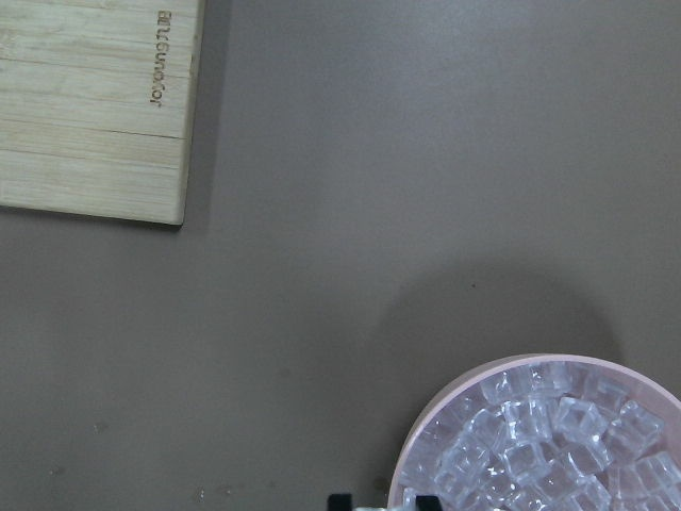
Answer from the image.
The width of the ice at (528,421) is 0.026m.
